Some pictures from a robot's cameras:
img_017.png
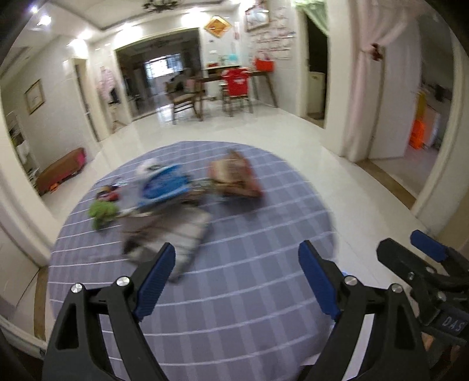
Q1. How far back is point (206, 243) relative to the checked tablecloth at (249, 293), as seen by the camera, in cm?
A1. 6

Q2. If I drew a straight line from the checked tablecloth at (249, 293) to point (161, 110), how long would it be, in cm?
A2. 452

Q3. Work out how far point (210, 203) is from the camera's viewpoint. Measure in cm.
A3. 30

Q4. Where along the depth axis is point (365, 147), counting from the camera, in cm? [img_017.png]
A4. 145

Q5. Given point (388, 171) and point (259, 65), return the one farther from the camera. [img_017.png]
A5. point (259, 65)

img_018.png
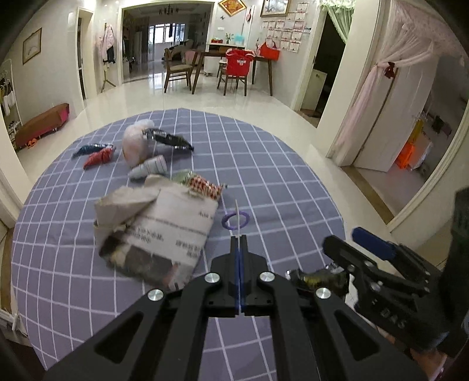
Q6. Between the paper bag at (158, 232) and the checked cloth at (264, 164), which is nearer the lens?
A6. paper bag

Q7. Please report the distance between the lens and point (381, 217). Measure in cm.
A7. 122

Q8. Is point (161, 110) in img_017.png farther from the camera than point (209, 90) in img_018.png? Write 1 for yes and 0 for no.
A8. 1

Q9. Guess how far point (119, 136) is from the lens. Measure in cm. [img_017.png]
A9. 295

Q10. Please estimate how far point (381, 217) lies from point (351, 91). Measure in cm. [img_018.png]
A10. 115

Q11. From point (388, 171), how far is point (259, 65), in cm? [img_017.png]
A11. 256

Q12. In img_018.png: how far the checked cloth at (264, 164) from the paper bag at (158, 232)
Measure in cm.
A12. 18

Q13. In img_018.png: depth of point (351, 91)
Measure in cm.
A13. 114

